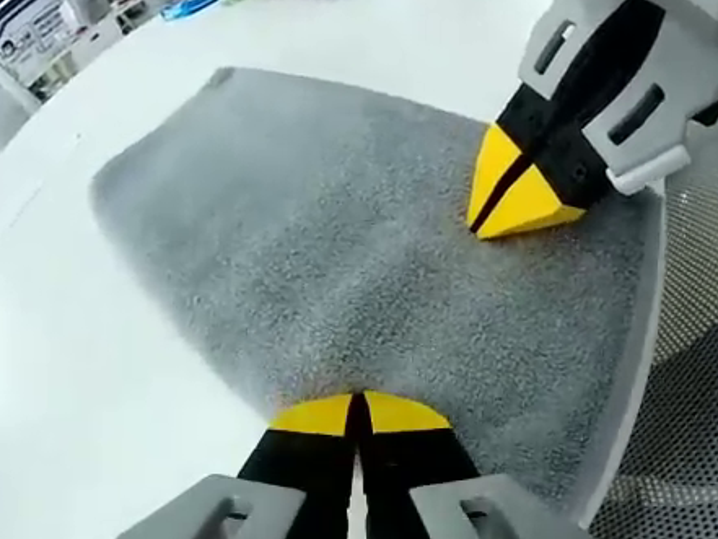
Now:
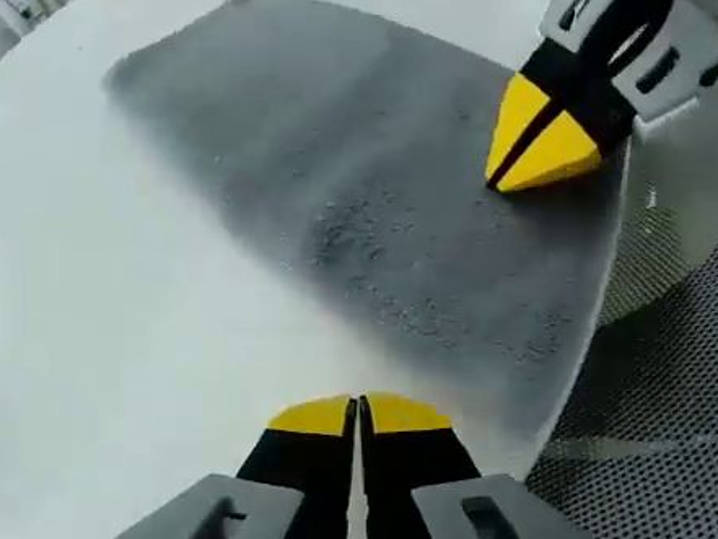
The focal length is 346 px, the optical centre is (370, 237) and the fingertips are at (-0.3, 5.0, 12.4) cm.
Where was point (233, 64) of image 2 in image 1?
[213, 166]
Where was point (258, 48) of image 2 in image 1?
[238, 142]
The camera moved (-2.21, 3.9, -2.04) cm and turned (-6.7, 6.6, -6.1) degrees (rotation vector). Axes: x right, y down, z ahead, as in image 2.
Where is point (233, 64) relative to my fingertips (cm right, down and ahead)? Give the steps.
Match in image 1: (213, 166)
Lens distortion: too large to triangulate
Depth by eye ≈ 21.4 cm
Right of the camera ≈ -9.9 cm
Down from the camera ≈ -12.6 cm
Offset = (right, down, depth) − fingertips = (-9.9, -12.6, 21.4) − (-0.3, 5.0, 12.4) = (-9.6, -17.6, 9.0) cm
Between the fingers? no
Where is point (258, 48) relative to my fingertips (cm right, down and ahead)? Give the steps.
Match in image 1: (238, 142)
Lens distortion: too large to triangulate
Depth by eye ≈ 22.5 cm
Right of the camera ≈ -8.6 cm
Down from the camera ≈ -14.4 cm
Offset = (right, down, depth) − fingertips = (-8.6, -14.4, 22.5) − (-0.3, 5.0, 12.4) = (-8.3, -19.4, 10.1) cm
Between the fingers? no
